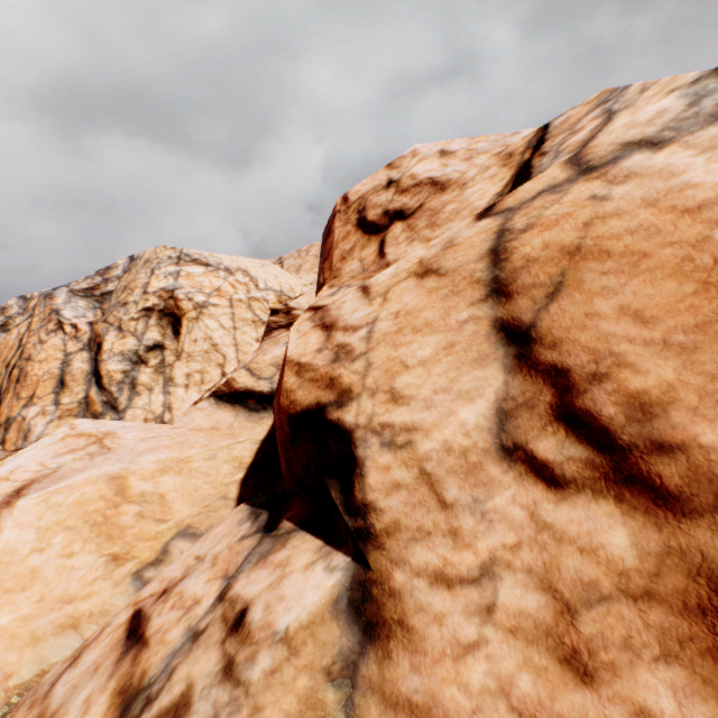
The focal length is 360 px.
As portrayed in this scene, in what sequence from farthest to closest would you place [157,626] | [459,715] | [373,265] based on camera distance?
[373,265], [157,626], [459,715]

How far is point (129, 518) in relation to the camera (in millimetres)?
5129

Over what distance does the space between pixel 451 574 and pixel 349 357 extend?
6.35 feet

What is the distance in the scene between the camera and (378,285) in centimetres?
402

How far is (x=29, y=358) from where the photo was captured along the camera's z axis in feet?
58.0

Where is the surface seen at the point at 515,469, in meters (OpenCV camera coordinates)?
(1.06, 0.75, 2.44)

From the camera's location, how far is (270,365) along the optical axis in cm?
766

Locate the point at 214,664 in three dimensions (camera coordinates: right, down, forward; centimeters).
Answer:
(-92, 196, 230)

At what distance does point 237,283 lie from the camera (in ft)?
63.2

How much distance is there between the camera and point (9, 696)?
12.0ft

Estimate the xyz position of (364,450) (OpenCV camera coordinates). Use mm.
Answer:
(42, 759, 2979)

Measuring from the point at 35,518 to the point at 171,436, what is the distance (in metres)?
2.19

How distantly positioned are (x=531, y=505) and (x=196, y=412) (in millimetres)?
6633

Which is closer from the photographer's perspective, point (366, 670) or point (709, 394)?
point (709, 394)

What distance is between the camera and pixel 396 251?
5.49 metres

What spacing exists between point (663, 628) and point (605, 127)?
4386 mm

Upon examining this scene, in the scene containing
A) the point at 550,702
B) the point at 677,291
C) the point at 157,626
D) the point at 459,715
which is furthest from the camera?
the point at 157,626

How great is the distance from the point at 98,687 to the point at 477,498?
10.7 ft

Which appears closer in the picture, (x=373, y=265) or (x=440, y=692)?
(x=440, y=692)

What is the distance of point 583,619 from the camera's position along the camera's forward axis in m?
2.01

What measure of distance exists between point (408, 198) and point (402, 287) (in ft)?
9.82

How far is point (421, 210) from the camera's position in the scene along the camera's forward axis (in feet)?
18.4

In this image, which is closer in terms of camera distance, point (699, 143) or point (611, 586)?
point (611, 586)
